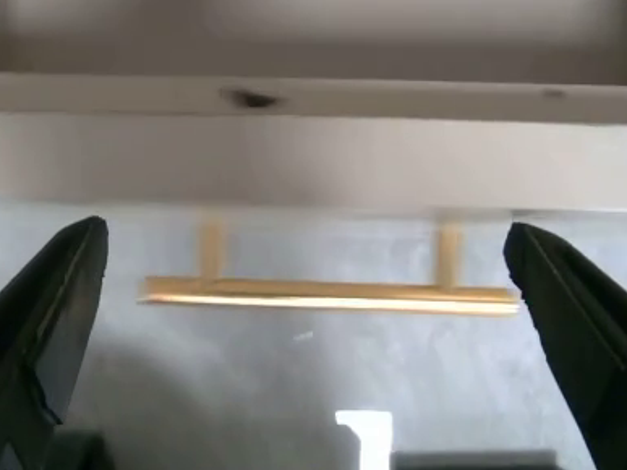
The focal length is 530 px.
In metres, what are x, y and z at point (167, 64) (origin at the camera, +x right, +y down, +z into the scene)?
(-0.080, -0.093, 0.285)

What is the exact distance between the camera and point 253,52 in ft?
0.948

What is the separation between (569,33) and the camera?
0.299 m

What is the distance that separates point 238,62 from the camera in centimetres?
28.8

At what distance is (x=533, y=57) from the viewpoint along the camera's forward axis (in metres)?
0.298

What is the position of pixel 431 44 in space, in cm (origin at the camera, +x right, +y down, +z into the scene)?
(6.4, -10.3, 29.6)

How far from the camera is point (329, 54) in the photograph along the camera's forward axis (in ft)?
0.957

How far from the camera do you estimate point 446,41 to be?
296 mm

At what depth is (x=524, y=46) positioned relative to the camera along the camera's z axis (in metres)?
0.298

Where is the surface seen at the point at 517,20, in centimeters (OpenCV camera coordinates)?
(11.0, -11.6, 29.8)

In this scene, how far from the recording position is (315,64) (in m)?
0.291

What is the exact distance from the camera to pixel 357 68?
0.960ft

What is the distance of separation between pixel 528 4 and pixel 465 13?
0.112 feet
